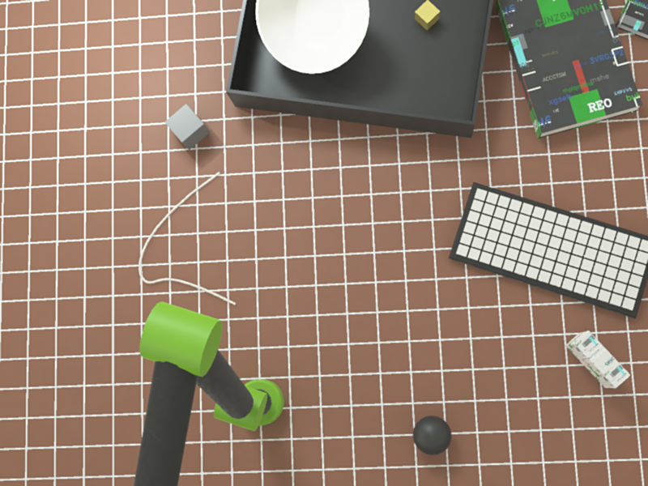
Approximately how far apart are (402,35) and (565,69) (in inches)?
10.79

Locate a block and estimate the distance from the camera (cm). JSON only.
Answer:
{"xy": [427, 14], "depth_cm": 138.8}

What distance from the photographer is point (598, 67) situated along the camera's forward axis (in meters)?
1.349

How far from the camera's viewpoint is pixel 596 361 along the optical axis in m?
1.238

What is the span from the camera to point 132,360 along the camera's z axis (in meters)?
1.378

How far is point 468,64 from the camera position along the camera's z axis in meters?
1.398

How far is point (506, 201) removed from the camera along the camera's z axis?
1343mm

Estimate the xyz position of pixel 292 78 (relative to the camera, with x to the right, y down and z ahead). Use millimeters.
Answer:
(-53, -279, 1424)

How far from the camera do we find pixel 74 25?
1481mm

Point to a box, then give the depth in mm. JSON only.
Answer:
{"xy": [598, 360], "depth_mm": 1238}

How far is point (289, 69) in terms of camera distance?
142.7cm

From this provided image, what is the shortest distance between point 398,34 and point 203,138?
1.223 ft

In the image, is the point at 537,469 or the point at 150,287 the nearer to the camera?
the point at 537,469

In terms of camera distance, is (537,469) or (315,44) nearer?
(537,469)

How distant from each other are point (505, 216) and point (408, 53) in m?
0.319

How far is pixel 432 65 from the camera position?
1404 millimetres

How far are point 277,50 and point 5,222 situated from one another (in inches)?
21.57

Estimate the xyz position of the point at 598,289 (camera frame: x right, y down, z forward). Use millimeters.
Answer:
(428, 72, 1310)
